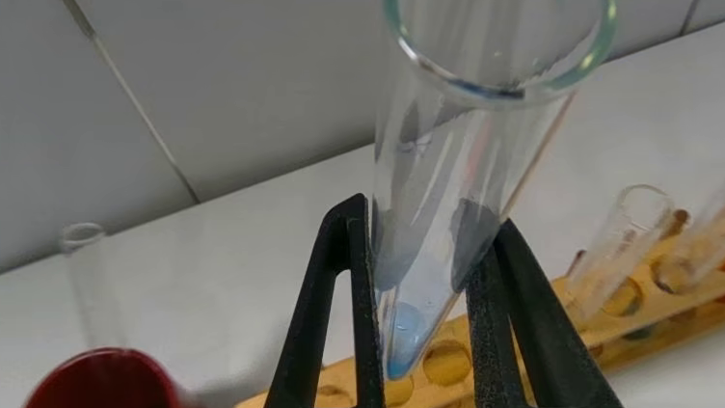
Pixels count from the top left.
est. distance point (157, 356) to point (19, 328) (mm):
108
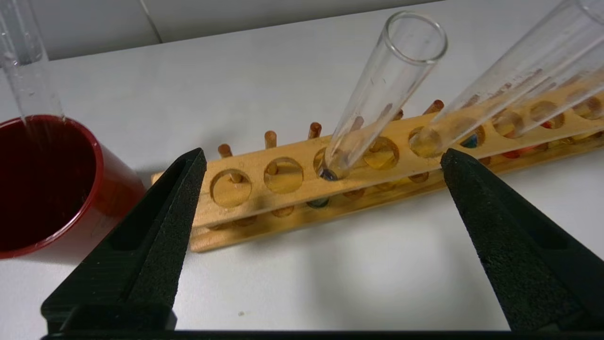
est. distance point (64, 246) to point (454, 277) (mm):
264
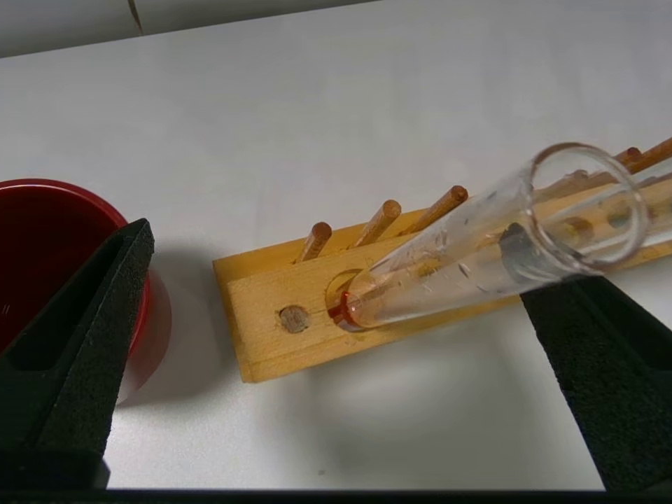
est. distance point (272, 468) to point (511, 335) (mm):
146
